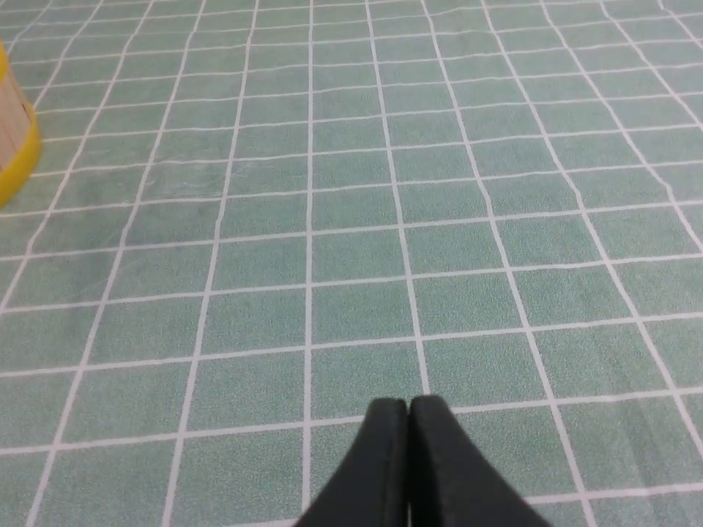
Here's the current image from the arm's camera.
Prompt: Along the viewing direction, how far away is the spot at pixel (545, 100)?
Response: Maybe 44 cm.

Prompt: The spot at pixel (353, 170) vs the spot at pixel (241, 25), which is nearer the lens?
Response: The closer one is the spot at pixel (353, 170).

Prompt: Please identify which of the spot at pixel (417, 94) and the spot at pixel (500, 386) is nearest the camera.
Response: That would be the spot at pixel (500, 386).

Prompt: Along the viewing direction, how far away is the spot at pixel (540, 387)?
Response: The depth is 27 cm.

